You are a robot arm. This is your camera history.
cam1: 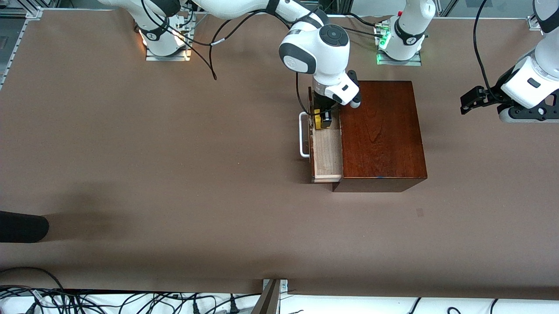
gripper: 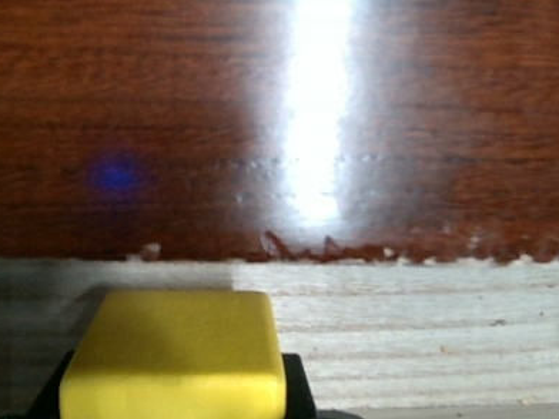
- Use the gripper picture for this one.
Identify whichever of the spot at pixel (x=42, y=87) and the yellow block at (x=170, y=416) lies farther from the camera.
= yellow block at (x=170, y=416)
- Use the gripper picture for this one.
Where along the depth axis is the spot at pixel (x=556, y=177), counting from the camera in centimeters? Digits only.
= 11.0
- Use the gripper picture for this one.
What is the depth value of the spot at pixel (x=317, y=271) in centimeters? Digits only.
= 19.6
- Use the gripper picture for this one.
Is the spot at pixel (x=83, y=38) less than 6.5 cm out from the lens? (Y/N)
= N.
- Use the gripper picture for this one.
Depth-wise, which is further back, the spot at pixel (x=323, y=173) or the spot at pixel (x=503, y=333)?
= spot at pixel (x=503, y=333)
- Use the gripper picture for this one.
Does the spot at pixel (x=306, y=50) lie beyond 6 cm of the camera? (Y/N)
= Y.
